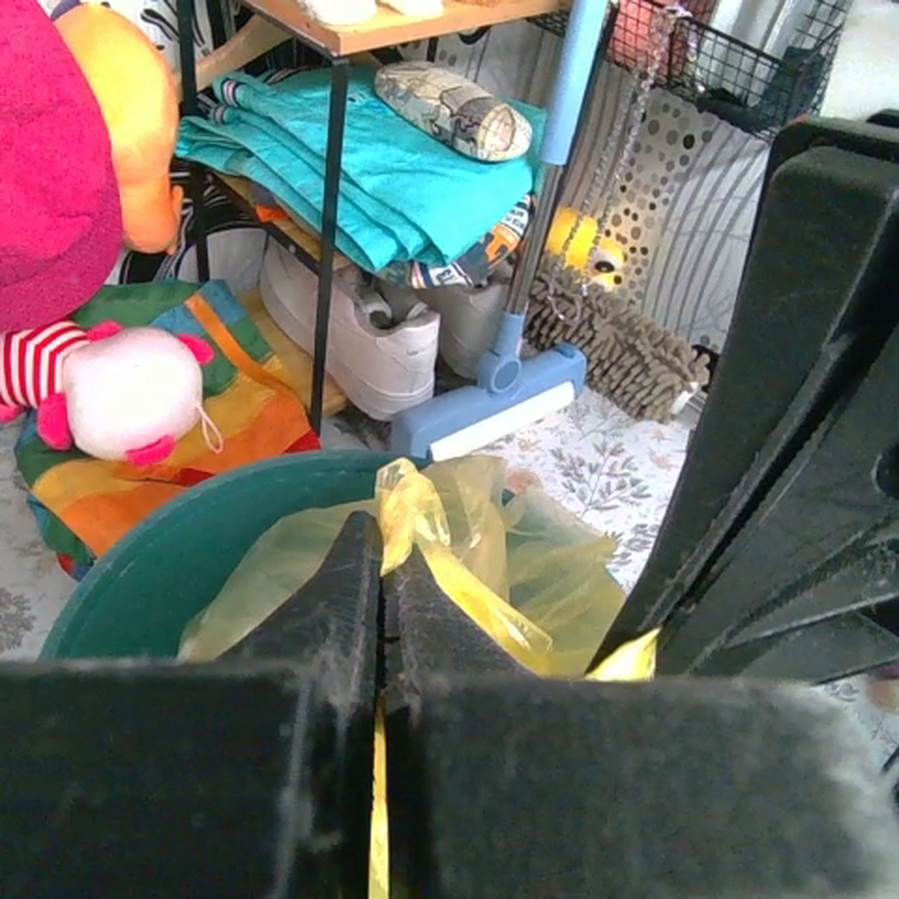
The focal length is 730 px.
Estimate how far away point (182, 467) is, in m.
0.61
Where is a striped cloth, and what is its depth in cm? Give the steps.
Position in the image: (21, 366)
Endpoints: (28, 331), (41, 400)
Size in pixels = sqrt((41 - 28)^2 + (400 - 331)^2) = 70 px
Physical size: about 5.9 cm
Distance = focal length * physical size / size in pixels = 730 * 5.9 / 70 = 61.5 cm
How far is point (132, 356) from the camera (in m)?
0.60
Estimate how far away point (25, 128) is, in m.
0.43
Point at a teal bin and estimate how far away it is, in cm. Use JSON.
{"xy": [130, 609], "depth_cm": 30.9}
